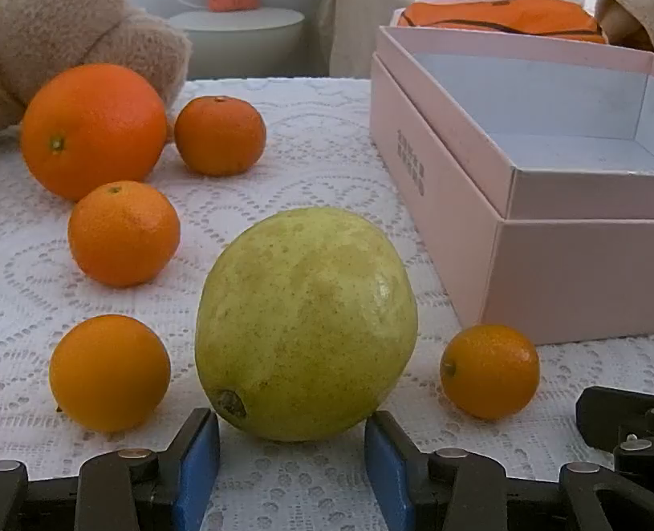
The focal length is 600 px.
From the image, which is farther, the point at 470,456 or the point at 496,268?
the point at 496,268

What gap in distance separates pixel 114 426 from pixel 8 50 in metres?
0.240

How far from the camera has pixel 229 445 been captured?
16.1 centimetres

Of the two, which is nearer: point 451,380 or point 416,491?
point 416,491

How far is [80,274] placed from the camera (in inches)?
8.95

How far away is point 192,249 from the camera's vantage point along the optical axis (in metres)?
0.246

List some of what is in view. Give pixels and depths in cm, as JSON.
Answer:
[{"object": "large pear", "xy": [304, 322], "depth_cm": 13.8}, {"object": "small orange", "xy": [489, 372], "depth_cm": 16.4}]

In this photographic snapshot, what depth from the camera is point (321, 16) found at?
147.5 centimetres

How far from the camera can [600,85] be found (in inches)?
13.90

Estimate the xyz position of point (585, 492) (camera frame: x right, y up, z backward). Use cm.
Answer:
(4.1, -3.5, -8.4)

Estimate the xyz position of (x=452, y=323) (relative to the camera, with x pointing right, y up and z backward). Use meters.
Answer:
(0.045, -0.021, -0.212)

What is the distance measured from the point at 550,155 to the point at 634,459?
10.72 inches

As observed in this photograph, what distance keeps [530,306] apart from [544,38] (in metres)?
0.219

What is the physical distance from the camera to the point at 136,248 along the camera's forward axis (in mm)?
210

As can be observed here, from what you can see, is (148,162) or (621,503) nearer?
(621,503)

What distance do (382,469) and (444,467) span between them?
0.93 inches

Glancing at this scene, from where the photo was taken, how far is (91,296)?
0.706ft

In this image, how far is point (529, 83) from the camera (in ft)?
1.143
